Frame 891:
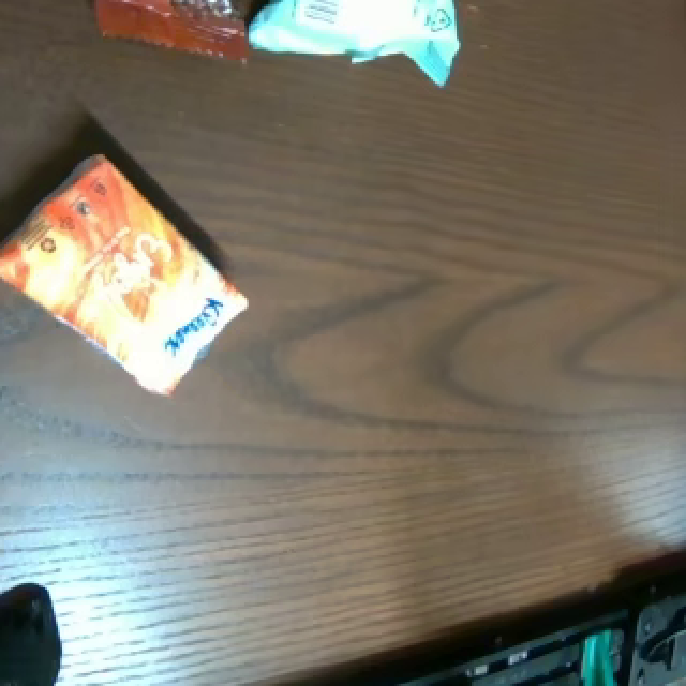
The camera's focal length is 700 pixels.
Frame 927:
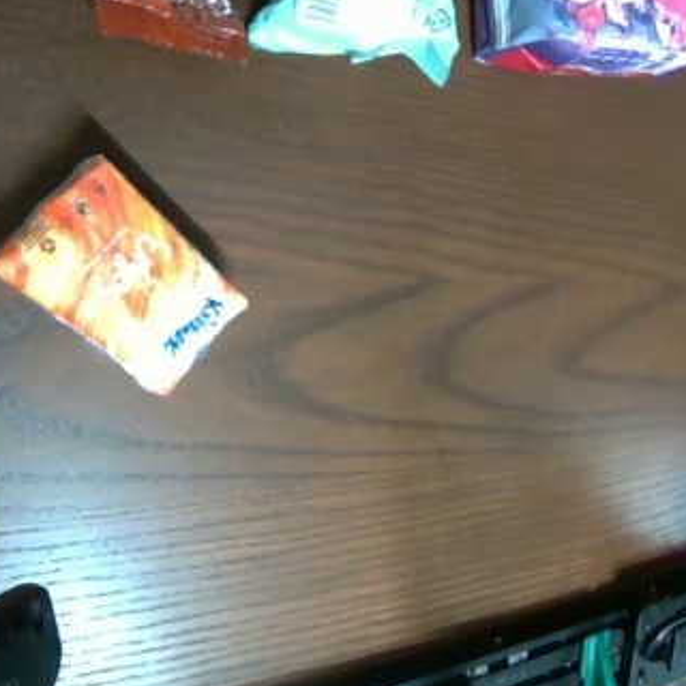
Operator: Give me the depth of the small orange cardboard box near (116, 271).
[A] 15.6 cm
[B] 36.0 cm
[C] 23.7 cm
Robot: [C] 23.7 cm
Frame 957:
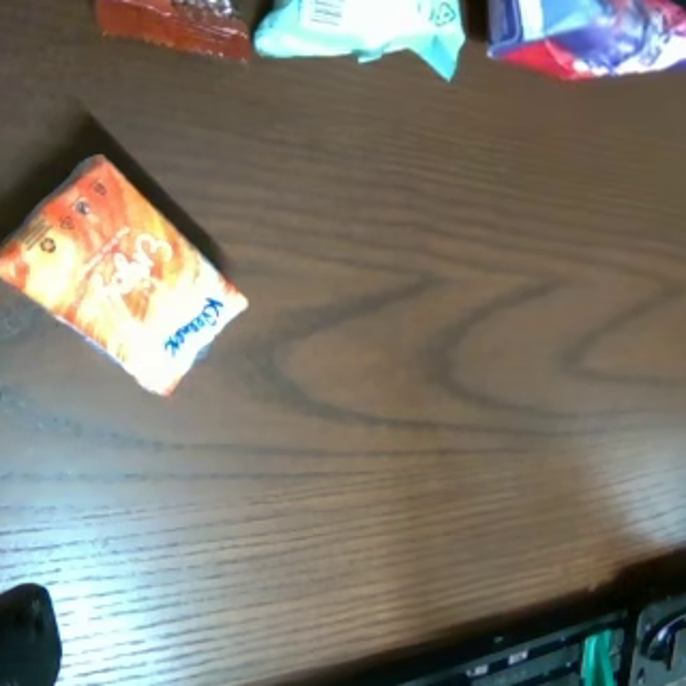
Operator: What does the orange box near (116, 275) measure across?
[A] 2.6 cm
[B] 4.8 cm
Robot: [B] 4.8 cm
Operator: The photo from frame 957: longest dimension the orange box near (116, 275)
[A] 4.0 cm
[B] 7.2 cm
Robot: [B] 7.2 cm
